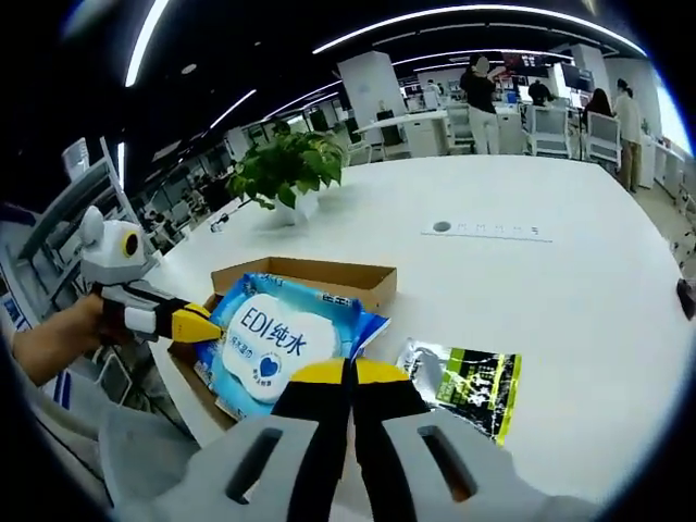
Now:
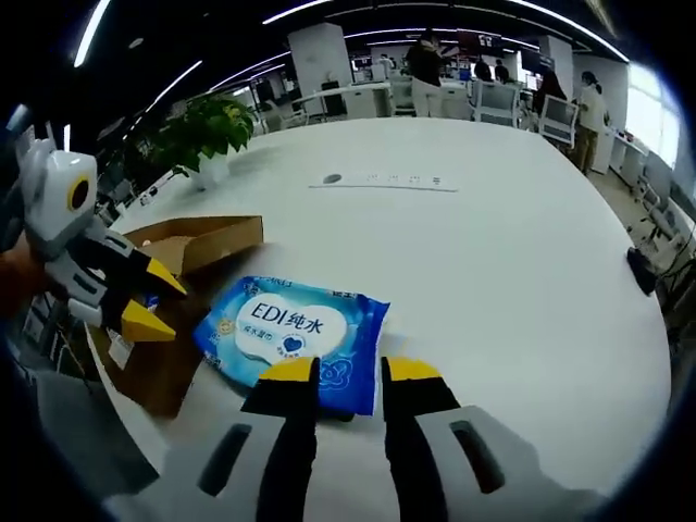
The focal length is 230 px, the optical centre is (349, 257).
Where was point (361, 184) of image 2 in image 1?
[471, 233]
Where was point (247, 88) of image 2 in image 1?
[300, 117]
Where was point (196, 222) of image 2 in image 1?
[308, 264]
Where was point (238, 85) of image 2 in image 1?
[292, 114]
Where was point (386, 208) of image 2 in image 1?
[501, 260]
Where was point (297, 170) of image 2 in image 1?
[399, 213]
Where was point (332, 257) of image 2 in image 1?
[467, 309]
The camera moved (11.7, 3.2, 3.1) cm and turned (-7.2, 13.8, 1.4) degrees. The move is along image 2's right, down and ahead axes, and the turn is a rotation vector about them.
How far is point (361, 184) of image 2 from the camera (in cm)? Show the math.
Same point in image 1: (471, 233)
Lens distortion: too large to triangulate
Depth ≈ 42.7 cm
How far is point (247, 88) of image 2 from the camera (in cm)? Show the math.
Same point in image 1: (300, 117)
Lens distortion: too large to triangulate
Depth ≈ 445.4 cm
